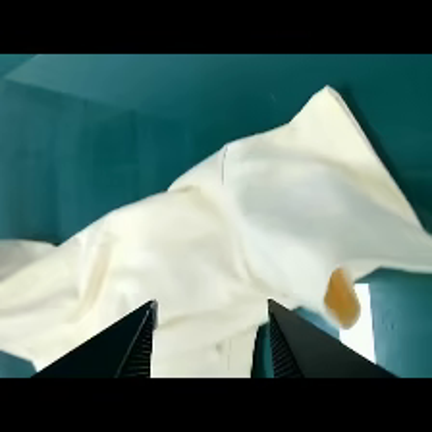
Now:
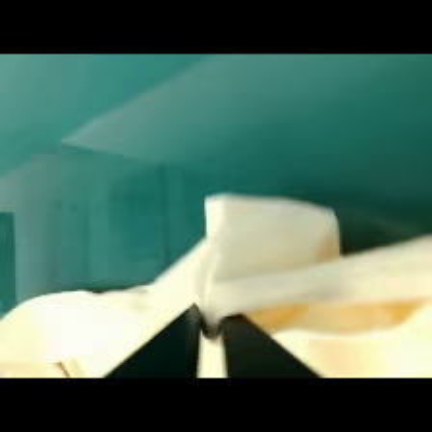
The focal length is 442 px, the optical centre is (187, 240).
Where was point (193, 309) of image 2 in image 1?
on the gripper
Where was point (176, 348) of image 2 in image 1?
on the gripper
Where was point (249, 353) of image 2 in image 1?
on the gripper
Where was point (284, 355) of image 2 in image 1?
on the gripper
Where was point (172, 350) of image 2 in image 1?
on the gripper
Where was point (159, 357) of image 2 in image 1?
on the gripper
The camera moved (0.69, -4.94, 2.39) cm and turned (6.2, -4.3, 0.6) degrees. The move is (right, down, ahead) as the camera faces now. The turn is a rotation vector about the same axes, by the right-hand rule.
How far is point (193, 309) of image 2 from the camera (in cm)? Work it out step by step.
Same point in image 1: it moves with the camera, so can't triangulate
Estimated depth ≈ 15.4 cm
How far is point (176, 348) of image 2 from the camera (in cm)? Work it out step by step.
Same point in image 1: it moves with the camera, so can't triangulate
Estimated depth ≈ 12.4 cm
